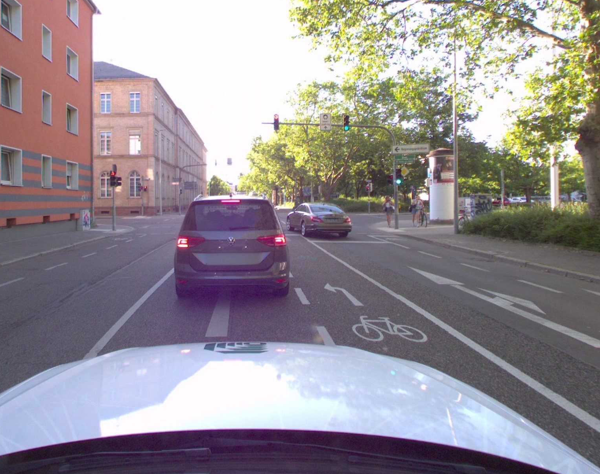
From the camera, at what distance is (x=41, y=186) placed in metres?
14.0

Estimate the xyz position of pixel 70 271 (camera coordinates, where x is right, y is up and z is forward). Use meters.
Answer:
(-5.20, -0.80, 7.89)

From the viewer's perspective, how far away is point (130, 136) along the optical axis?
115 ft

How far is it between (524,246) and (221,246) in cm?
1071

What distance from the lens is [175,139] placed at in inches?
1862

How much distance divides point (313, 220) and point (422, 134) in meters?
34.4

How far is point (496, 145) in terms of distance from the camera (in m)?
47.9

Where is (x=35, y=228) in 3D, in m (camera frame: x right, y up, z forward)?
(-10.94, 0.27, 14.02)

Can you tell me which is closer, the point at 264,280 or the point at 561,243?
the point at 264,280

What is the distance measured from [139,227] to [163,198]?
21282 mm

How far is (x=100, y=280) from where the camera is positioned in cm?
709

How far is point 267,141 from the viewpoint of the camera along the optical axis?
67.6 meters

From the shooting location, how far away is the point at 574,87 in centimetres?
1169

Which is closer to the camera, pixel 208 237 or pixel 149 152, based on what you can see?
pixel 208 237

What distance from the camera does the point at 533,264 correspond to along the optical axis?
10473mm

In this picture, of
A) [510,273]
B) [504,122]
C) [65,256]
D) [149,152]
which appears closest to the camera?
[510,273]

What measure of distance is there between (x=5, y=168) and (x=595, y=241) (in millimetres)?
18564

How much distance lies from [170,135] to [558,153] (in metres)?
39.4

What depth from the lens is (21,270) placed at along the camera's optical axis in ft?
25.8

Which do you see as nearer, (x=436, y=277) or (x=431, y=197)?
(x=436, y=277)

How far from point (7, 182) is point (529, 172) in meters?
50.9

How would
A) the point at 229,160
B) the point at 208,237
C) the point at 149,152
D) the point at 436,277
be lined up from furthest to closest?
the point at 229,160 → the point at 149,152 → the point at 436,277 → the point at 208,237

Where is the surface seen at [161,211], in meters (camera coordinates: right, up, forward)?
(-14.13, 2.49, 36.34)
